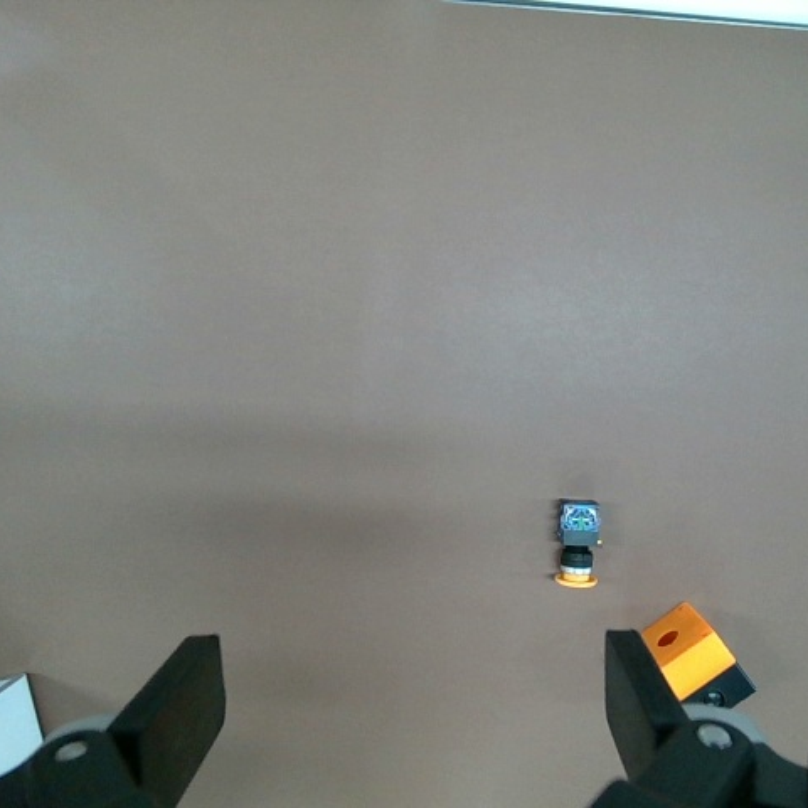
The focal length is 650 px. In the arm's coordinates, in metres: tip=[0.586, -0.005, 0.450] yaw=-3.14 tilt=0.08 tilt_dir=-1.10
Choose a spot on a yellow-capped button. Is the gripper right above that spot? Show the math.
Yellow-capped button: pixel (578, 544)
Spot straight below the gripper: (458, 450)
Error right in the picture ≈ 0.108 m
Error up in the picture ≈ -0.084 m
Picture right, in the arm's axes = (cos(yaw), sin(yaw)) = (cos(-3.14), sin(-3.14)) = (-1.000, -0.002)
Picture up, in the arm's axes = (-sin(yaw), cos(yaw)) = (0.002, -1.000)
Move = error right × picture right + error up × picture up = 0.108 × (-1.000, -0.002) + (-0.084) × (0.002, -1.000) = (-0.108, 0.084) m
Target = tip + move = (0.586, -0.005) + (-0.108, 0.084) = (0.478, 0.079) m
Length of the move = √((-0.108)² + 0.084²) = 0.137 m
Lined up (within 0.02 m)? 0.137 ≥ 0.02, so no
